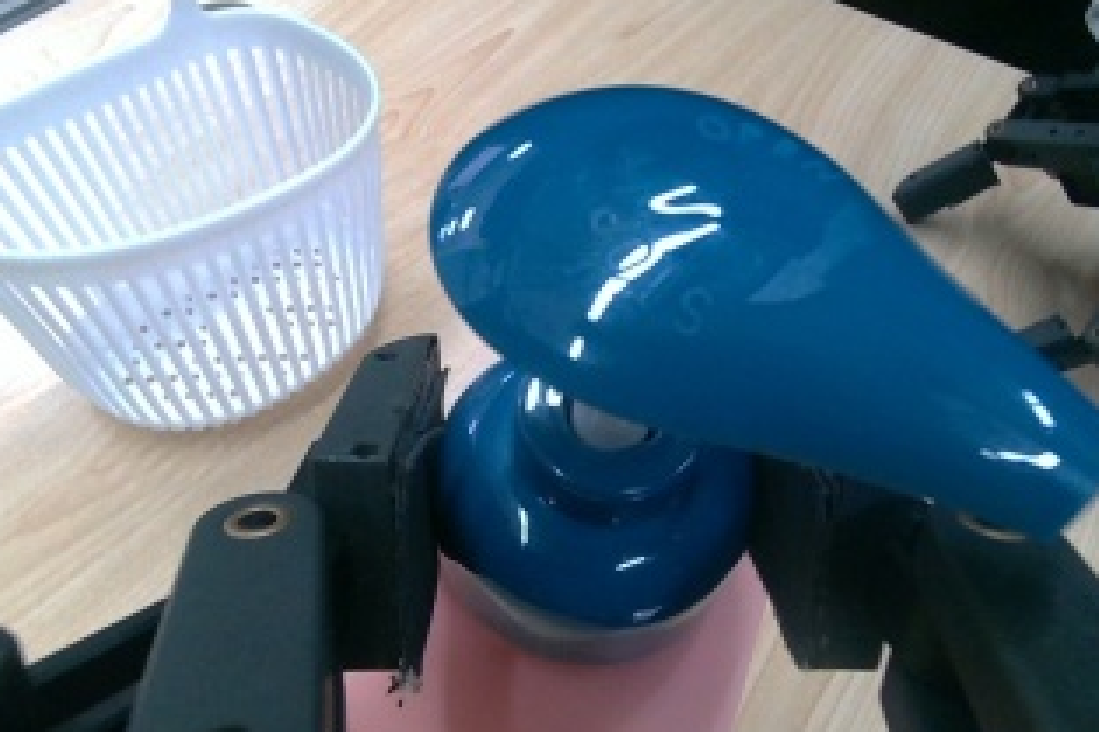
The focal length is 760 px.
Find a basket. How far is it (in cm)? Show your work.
Pixel: (145, 204)
Endpoints: (133, 48), (143, 426)
Apparent size = sqrt((143 - 133)^2 + (426 - 48)^2) = 378 px
Actual size ≈ 12.7 cm
Distance from the camera = focal length * actual size / apparent size = 760 * 12.7 / 378 = 25.5 cm
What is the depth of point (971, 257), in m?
0.344
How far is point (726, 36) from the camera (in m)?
0.435
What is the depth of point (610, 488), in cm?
7.8
